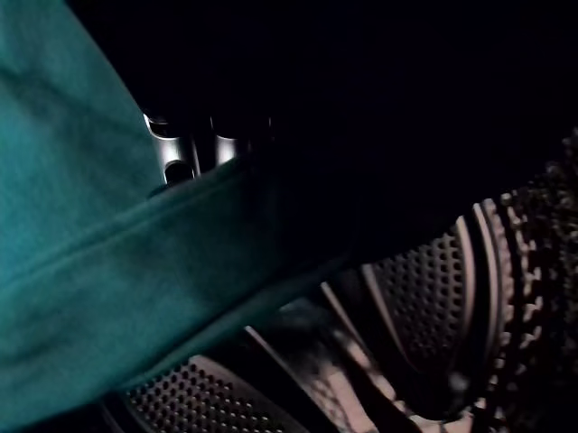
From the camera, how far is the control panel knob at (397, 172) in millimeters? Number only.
not in the image
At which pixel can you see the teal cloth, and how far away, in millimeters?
(108, 271), 76 millimeters
